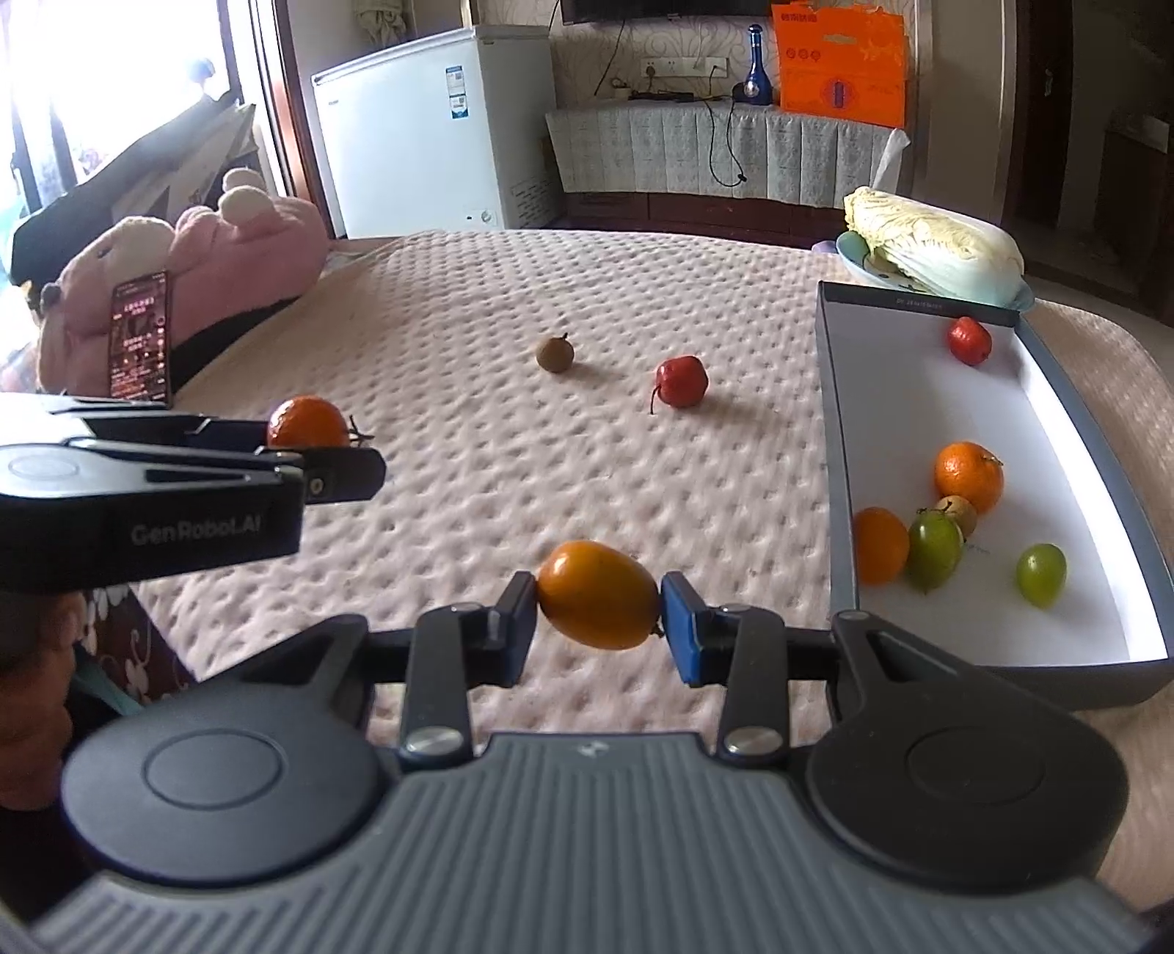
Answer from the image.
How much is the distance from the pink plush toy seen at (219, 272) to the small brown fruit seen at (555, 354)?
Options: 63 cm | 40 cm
40 cm

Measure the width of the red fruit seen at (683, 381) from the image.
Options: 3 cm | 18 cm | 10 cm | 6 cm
3 cm

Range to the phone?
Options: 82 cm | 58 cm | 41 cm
41 cm

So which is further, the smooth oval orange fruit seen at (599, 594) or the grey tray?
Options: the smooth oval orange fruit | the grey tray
the grey tray

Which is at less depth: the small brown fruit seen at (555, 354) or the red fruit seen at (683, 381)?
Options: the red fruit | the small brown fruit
the red fruit

